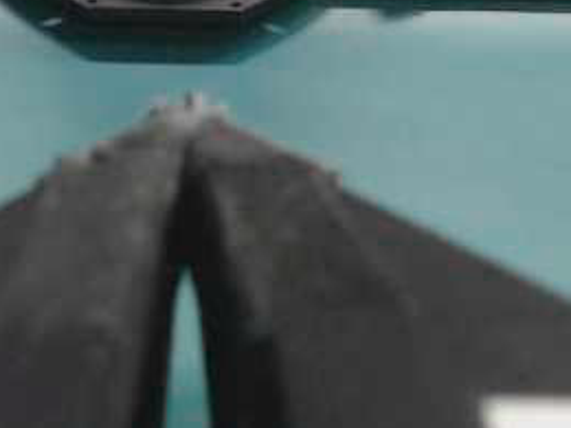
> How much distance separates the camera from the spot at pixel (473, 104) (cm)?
The spot at pixel (473, 104) sits about 79 cm away.
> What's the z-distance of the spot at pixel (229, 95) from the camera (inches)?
It's about 31 in away.
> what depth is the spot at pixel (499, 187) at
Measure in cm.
Looks like 72 cm.
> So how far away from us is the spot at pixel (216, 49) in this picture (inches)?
I'd say 32 in.
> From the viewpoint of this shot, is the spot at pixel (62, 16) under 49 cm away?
no
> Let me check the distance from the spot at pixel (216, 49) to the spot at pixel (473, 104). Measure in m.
Roughly 0.15 m in a straight line.
